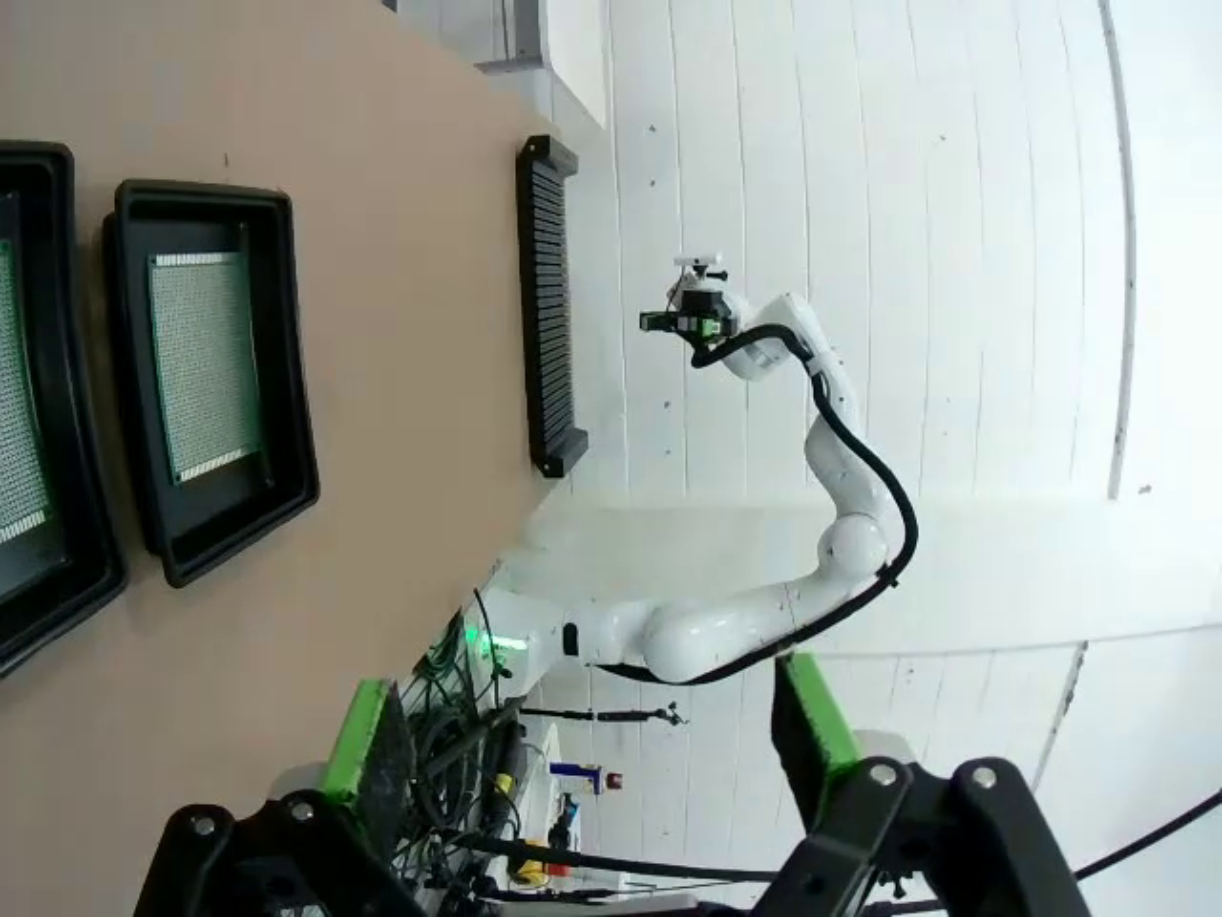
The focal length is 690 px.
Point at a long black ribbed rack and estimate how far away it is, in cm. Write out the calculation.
Position in the image: (550, 306)
Edges: (544, 136), (558, 477)
Apparent size = √((558 − 544)² + (477 − 136)²) = 341 px
Actual size ≈ 48.0 cm
Distance = focal length × actual size ÷ apparent size = 690 × 48.0 ÷ 341 = 97.1 cm
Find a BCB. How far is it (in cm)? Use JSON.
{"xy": [199, 365], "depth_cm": 32.8}
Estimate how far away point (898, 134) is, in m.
1.862
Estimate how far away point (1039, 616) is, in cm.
209.7
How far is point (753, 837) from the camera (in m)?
2.638
